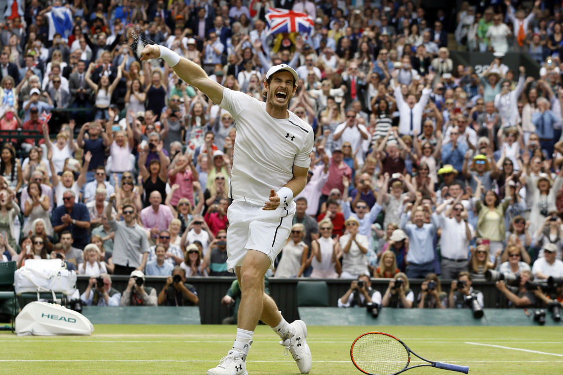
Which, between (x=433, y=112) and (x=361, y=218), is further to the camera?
(x=433, y=112)

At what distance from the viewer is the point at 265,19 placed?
2191 centimetres

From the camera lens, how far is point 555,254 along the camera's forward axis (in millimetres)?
14847

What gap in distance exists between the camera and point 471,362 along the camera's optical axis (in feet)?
25.0

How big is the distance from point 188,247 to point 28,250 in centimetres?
262

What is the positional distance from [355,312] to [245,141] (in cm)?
804

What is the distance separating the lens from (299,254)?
1439 centimetres

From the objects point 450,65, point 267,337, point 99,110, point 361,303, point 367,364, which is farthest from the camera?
point 450,65

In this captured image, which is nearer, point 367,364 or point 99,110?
point 367,364

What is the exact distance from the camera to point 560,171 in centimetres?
1665

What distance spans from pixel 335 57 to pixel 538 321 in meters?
8.82

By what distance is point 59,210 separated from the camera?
14587mm

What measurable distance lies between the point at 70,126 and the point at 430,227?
23.6 feet

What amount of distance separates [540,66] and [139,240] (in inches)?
525

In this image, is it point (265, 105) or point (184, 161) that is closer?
point (265, 105)

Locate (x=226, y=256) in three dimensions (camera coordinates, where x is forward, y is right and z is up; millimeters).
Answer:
(14180, -943, -1188)

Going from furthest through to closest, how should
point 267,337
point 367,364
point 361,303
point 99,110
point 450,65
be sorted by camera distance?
point 450,65 > point 99,110 > point 361,303 > point 267,337 > point 367,364

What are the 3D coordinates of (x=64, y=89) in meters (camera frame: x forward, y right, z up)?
(18.17, -4.79, 2.15)

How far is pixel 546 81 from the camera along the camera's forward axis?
20351mm

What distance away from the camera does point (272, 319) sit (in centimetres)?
633

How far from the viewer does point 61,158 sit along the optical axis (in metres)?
16.4

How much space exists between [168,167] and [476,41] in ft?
38.3

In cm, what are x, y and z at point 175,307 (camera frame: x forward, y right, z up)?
(1334, -171, -194)
